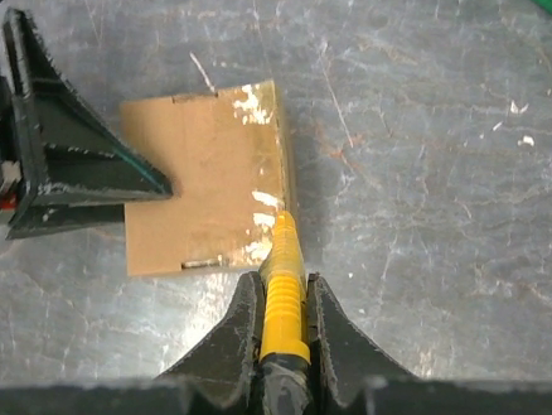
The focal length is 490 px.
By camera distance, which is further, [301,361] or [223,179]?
[223,179]

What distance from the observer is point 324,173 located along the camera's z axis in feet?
1.171

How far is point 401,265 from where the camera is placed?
34.0cm

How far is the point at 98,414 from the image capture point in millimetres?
33

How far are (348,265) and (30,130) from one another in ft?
0.699

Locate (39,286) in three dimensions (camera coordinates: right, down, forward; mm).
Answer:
(-180, 61, 378)

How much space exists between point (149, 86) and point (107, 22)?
0.215 feet

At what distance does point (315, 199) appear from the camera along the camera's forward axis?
35.5 cm

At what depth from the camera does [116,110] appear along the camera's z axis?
38.8cm

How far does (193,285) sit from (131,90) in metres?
0.159

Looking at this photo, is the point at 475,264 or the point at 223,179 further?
the point at 475,264

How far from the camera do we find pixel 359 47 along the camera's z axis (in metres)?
0.366

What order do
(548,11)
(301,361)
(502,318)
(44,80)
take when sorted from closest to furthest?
(301,361) → (44,80) → (502,318) → (548,11)

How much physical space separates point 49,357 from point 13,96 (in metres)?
0.213

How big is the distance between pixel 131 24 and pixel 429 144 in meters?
0.248

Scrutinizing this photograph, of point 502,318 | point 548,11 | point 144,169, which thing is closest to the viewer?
point 144,169

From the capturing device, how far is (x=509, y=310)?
1.066 feet

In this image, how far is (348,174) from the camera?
0.354 metres

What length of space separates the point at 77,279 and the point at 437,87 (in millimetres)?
302

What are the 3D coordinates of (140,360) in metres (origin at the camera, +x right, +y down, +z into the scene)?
(-0.099, 0.112, 0.359)

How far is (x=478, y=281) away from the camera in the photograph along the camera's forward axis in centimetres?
33.1

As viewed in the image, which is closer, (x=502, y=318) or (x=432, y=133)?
(x=502, y=318)

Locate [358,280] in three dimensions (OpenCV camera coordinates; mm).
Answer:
(58, 52, 343)
